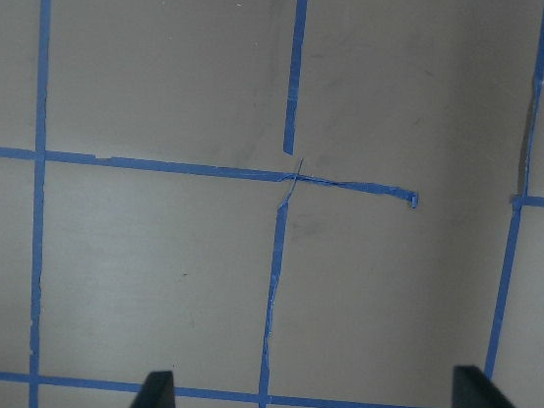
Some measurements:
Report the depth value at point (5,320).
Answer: about 47.0 centimeters
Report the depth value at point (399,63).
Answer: about 44.3 centimeters
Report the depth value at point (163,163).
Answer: about 45.4 centimeters
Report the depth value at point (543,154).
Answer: about 45.2 centimeters
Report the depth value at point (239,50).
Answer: about 44.2 centimeters
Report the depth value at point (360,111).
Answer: about 44.8 centimeters
